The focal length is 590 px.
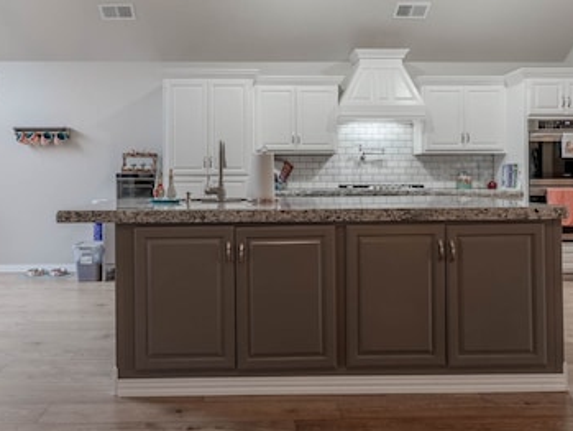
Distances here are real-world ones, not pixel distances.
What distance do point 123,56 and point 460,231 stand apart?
5035 millimetres

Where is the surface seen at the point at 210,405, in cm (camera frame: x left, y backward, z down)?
(38, -299, 93)

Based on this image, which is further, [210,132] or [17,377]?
[210,132]

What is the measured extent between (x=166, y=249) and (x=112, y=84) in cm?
448

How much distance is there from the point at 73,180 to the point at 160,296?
445cm

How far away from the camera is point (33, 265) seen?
698 cm

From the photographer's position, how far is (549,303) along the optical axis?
10.4ft

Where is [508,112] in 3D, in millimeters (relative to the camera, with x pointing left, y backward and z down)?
(-2572, -6951, -1206)

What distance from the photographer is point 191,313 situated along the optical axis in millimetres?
3065

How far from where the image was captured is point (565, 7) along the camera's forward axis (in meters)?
6.53

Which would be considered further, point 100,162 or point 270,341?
point 100,162

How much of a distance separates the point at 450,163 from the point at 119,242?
5.22 m

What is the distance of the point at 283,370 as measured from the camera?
3151 mm

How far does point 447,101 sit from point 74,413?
5.47 m

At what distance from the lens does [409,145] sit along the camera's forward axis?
7.28 m

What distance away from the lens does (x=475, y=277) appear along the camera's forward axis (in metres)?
3.14

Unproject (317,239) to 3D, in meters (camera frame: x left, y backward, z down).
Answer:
(-0.16, -3.09, 0.12)

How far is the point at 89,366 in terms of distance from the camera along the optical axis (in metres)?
3.60

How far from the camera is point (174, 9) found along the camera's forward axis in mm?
6162

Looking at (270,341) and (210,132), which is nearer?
(270,341)

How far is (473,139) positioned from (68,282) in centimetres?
486
